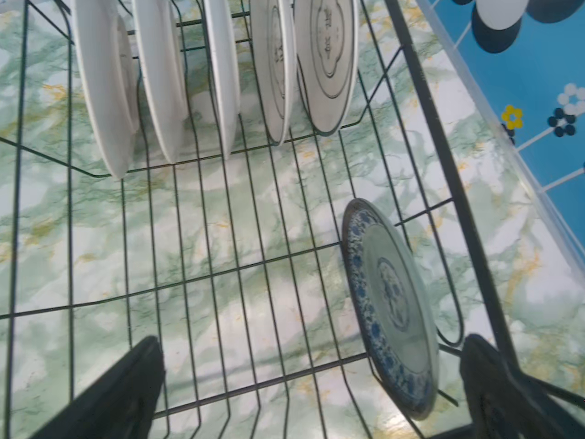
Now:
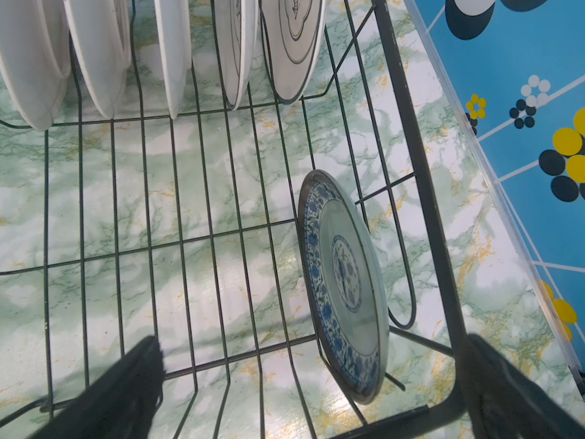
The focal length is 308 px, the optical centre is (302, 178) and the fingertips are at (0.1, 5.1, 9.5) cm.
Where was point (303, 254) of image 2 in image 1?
[348, 275]
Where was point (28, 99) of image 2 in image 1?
[111, 151]
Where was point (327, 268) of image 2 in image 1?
[373, 289]
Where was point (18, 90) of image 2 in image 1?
[105, 145]
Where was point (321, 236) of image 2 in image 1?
[365, 258]
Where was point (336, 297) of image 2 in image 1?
[384, 316]
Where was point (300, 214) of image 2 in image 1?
[344, 237]
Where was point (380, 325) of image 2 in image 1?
[429, 343]
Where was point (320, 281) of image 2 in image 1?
[367, 300]
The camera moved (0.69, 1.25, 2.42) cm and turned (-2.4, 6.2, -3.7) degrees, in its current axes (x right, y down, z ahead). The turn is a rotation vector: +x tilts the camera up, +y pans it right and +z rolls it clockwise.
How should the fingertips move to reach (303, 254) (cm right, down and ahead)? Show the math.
Match in image 1: (348, 275)
Lens distortion: small
With the camera's turn undone = (348, 275) rotated by (2.4, -6.2, 3.7) degrees = (308, 262)
Parallax in y = 262 - 254 = 8 px, too small to triangulate
Estimated depth ≈ 29.8 cm
Right of the camera ≈ 0.1 cm
Down from the camera ≈ 6.8 cm
Offset = (right, down, depth) - fingertips = (0.1, 6.8, 29.8) - (0.1, 5.1, 9.5) = (0.0, 1.7, 20.3) cm
Between the fingers? no
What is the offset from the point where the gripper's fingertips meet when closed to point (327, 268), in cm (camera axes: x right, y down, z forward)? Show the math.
Match in image 1: (373, 289)
Lens distortion: small
With the camera's turn undone = (373, 289) rotated by (2.4, -6.2, 3.7) degrees = (331, 276)
Parallax in y = 276 - 268 = 8 px, too small to triangulate
Estimated depth ≈ 23.9 cm
Right of the camera ≈ 1.9 cm
Down from the camera ≈ 6.5 cm
Offset = (right, down, depth) - fingertips = (1.9, 6.5, 23.9) - (0.1, 5.1, 9.5) = (1.8, 1.4, 14.4) cm
Between the fingers? no
